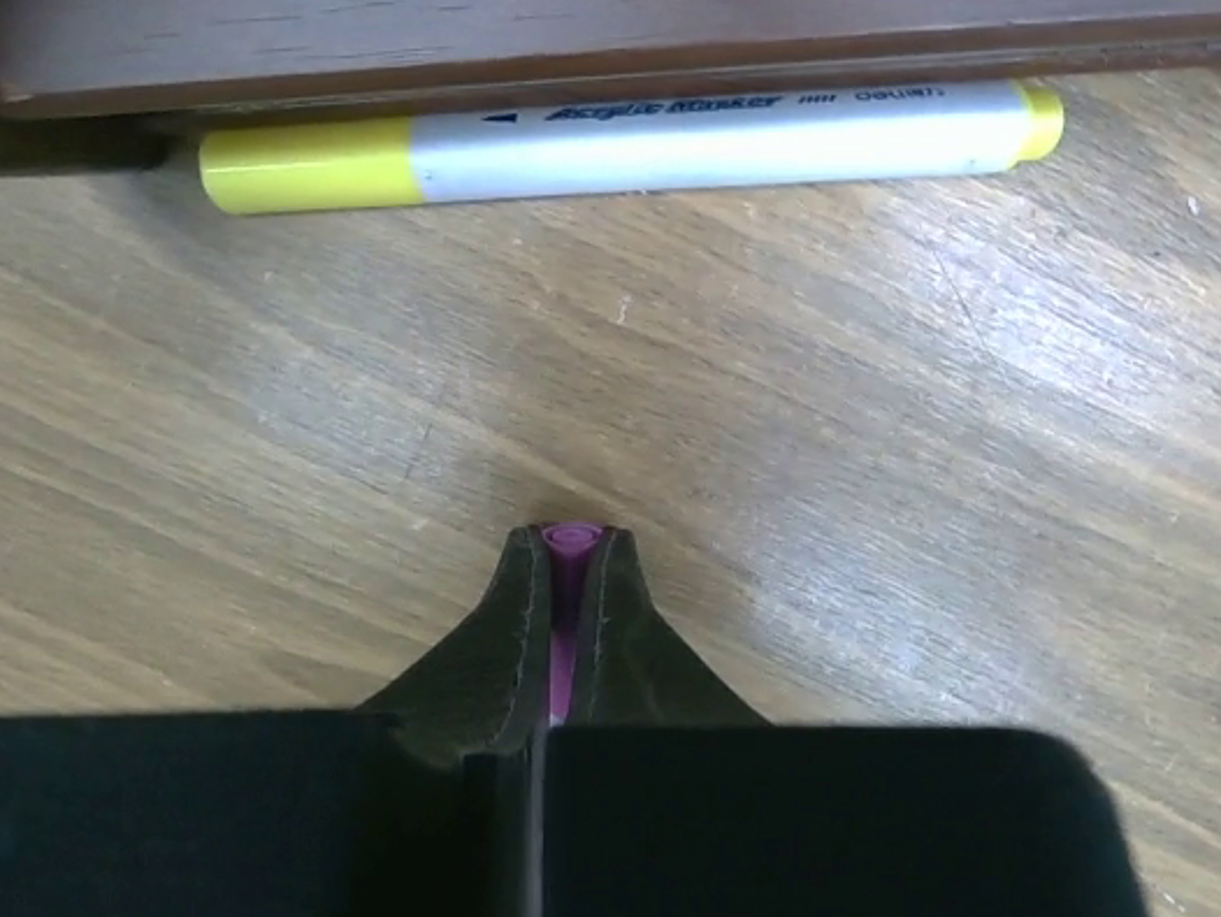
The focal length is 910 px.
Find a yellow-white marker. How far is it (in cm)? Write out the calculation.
Position in the image: (992, 126)
Endpoints: (203, 170), (1063, 122)
Apparent span = √((1063 − 203)² + (170 − 122)²) = 861 px
Physical span ≈ 12.1 cm
Distance from the camera = focal length × physical span / apparent span = 910 × 12.1 / 861 = 12.8 cm
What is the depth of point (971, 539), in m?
0.15
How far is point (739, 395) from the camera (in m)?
0.15
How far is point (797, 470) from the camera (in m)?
0.15
